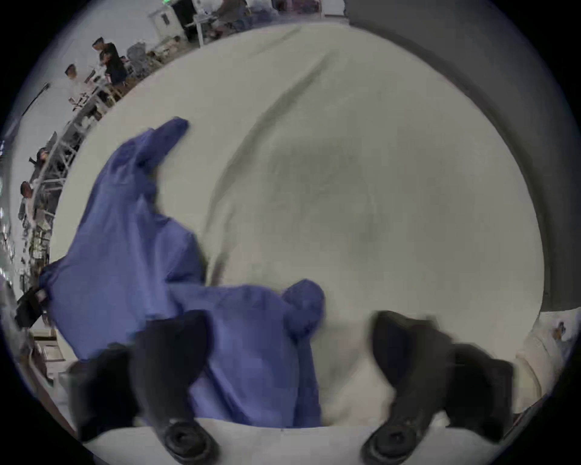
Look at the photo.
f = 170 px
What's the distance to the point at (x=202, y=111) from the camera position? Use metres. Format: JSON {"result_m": 0.190}
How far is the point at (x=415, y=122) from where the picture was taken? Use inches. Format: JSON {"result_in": 6.3}
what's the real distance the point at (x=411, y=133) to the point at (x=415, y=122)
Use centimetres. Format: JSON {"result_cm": 2.7}
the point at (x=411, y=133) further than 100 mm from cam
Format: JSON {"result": true}
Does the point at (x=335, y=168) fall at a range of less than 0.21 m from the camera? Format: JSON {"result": true}
